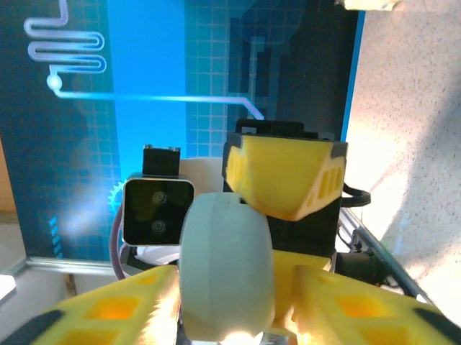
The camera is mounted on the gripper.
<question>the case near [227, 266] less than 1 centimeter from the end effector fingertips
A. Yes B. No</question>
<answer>B. No</answer>
